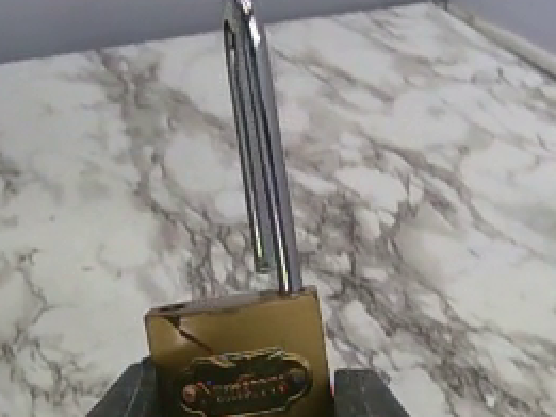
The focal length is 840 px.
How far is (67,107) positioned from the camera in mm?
646

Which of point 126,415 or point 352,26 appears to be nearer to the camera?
point 126,415

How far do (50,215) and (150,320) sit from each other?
0.413m

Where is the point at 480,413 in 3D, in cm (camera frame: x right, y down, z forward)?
(10.5, 10.7, 42.6)

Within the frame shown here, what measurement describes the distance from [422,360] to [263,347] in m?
0.332

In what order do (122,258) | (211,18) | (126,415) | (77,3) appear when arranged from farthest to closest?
(211,18)
(77,3)
(122,258)
(126,415)

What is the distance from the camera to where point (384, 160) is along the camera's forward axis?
62.2cm

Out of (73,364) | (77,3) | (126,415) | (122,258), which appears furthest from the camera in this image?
(77,3)

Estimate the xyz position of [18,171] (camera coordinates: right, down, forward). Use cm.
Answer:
(-17.5, -2.4, 57.1)

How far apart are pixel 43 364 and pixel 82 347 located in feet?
0.072

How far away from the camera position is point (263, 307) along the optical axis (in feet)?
0.453

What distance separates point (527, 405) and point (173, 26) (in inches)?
19.81

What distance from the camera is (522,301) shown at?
50.3 cm

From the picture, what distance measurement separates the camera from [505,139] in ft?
2.181

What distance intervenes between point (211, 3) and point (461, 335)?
446mm

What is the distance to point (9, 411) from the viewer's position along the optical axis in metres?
0.403

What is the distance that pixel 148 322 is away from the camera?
13.9cm

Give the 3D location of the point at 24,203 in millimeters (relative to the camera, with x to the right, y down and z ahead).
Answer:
(-163, -3, 542)

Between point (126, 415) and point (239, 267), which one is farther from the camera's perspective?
point (239, 267)

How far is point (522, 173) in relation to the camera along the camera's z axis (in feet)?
2.049

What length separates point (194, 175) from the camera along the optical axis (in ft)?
1.917

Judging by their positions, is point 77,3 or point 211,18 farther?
point 211,18

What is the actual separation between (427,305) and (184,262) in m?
0.147
